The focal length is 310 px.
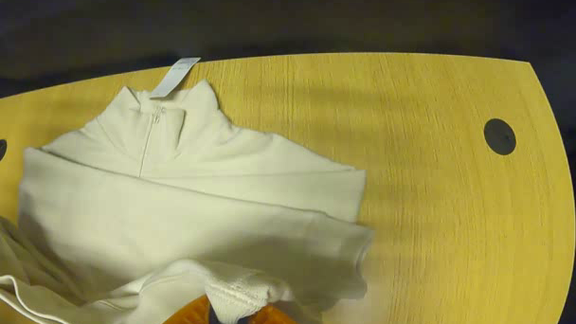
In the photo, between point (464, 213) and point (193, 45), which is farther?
point (193, 45)

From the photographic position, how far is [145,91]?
413 mm

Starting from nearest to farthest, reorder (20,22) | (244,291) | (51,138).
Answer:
(244,291)
(20,22)
(51,138)

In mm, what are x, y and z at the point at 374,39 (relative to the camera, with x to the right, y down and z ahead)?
(129, -191, 387)

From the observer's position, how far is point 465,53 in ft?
1.310

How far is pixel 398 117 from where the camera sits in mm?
383

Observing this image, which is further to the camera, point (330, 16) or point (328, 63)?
point (328, 63)

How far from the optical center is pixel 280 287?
0.455 feet

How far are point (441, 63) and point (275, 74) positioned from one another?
0.264 metres

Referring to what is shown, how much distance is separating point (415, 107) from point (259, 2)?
0.251 meters

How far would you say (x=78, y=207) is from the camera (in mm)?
345

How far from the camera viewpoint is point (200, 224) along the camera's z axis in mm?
333

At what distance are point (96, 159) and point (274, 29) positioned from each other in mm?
325

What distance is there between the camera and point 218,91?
41.4 cm

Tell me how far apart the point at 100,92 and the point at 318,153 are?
1.215 feet

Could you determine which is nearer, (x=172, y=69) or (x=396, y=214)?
(x=396, y=214)

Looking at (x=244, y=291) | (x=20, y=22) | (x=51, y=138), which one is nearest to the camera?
(x=244, y=291)

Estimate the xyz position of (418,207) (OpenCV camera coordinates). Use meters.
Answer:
(0.157, 0.060, 0.338)

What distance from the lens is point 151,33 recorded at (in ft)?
1.133

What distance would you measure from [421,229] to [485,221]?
96 millimetres

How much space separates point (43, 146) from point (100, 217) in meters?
0.215

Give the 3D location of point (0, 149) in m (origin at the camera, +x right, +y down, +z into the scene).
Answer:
(-0.561, -0.025, 0.404)

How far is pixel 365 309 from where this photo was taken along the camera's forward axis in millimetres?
299
